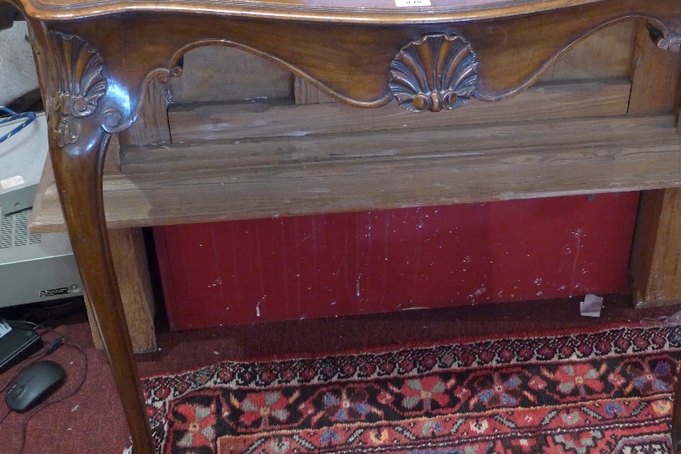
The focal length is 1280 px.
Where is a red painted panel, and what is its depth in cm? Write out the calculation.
Position in the image: (395, 260)
Endpoints: (164, 277), (629, 240)
Apparent size = sqrt((629 - 164)**2 + (277 - 240)**2) = 466 px
Actual size ~ 79.5 cm
Depth = focal length * actual size / apparent size = 1280 * 79.5 / 466 = 218.4 cm
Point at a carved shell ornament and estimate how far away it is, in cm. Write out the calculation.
Position in the image: (75, 86)
Endpoints: (69, 144), (80, 38)
Apparent size = sqrt((80 - 69)**2 + (144 - 38)**2) = 107 px
Actual size ~ 12.8 cm
Depth = focal length * actual size / apparent size = 1280 * 12.8 / 107 = 153.1 cm
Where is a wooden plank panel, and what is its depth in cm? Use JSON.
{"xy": [414, 175], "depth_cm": 199.9}
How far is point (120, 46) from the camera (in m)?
1.548
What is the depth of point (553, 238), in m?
2.215
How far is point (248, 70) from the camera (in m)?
1.966
